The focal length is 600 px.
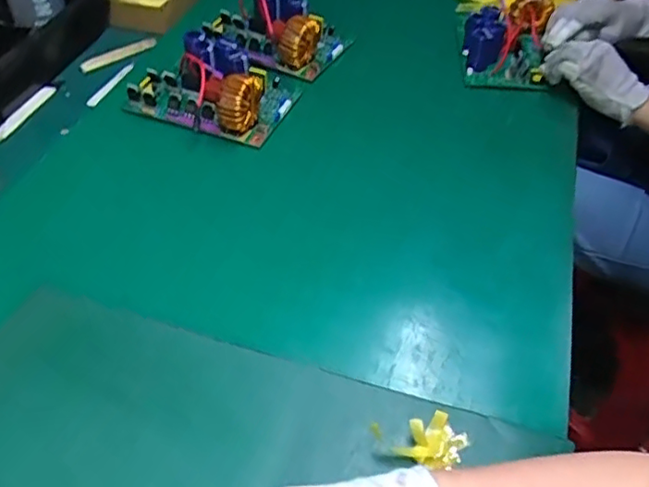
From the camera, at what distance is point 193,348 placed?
20.86 inches

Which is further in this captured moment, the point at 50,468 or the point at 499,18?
the point at 499,18

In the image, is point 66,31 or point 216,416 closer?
point 216,416

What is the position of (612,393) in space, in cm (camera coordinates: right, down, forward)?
(48.2, 25.0, 101.0)

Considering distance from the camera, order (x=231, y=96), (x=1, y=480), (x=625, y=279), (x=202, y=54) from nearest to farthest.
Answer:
(x=1, y=480) → (x=231, y=96) → (x=202, y=54) → (x=625, y=279)

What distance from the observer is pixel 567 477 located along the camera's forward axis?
1.304 feet

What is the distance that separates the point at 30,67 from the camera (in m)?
0.81

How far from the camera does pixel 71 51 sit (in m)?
0.84

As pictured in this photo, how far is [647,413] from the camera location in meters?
1.02

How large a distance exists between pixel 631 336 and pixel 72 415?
0.79 m

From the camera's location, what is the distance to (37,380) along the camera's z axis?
50.0 cm

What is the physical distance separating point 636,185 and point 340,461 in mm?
605

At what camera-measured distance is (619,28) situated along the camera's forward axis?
95.1cm

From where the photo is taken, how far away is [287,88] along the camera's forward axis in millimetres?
782

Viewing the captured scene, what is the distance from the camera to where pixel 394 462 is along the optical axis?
46.4 cm

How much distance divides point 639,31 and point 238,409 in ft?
2.70

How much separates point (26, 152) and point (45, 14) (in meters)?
0.23

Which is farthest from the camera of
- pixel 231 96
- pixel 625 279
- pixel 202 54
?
pixel 625 279

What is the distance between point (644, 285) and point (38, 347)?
765mm

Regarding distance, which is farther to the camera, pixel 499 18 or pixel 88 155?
pixel 499 18

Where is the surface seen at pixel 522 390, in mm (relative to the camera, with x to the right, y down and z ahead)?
(168, 124, 512)

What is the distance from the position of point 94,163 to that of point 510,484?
0.56m

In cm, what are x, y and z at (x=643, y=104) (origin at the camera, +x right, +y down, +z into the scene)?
(41.3, -18.0, 78.0)
